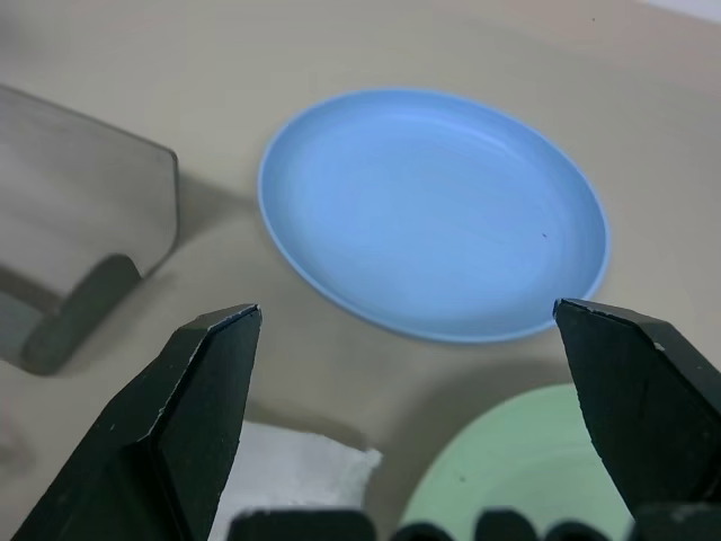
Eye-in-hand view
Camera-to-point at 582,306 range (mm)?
In this image, the depth of the point at 582,306 is roughly 93 millimetres.

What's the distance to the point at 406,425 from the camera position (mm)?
The camera is separated from the point at 406,425 by 188 millimetres.

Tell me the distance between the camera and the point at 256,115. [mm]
The point at 256,115 has a depth from the camera of 291 millimetres.

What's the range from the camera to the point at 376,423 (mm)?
The camera depth at the point at 376,423 is 187 millimetres.

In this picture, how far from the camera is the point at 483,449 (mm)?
Looking through the camera, the point at 483,449 is about 175 millimetres away.

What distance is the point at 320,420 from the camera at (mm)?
The depth of the point at 320,420 is 183 millimetres.

